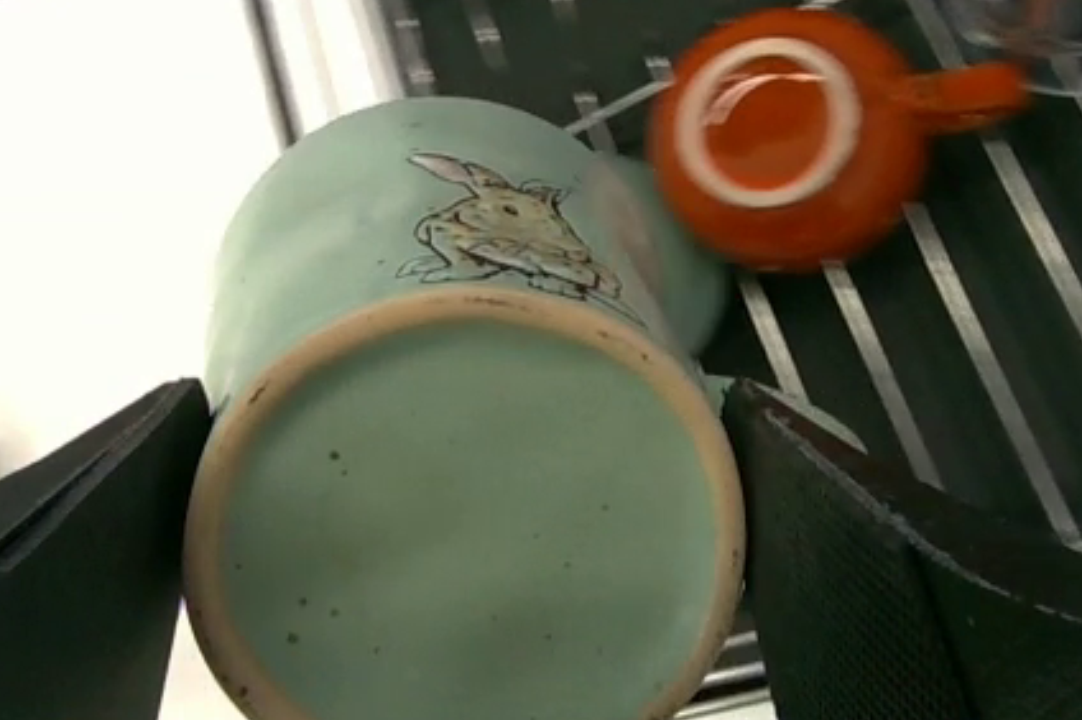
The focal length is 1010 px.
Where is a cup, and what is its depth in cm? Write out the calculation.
Pixel: (792, 128)
Endpoints: (736, 20), (904, 202)
Size in the image = √((904 - 736)² + (202 - 20)²) = 248 px
Real size ≈ 7.3 cm
Depth = focal length · real size / size in the image = 1010 · 7.3 / 248 = 29.7 cm
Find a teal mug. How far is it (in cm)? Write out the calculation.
Pixel: (463, 545)
Endpoints: (215, 429), (738, 487)
Size in the image = √((738 - 215)² + (487 - 429)²) = 526 px
Real size ≈ 5.9 cm
Depth = focal length · real size / size in the image = 1010 · 5.9 / 526 = 11.3 cm
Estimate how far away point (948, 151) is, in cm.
33.2
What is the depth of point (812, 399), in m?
0.347
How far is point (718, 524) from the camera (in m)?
0.114
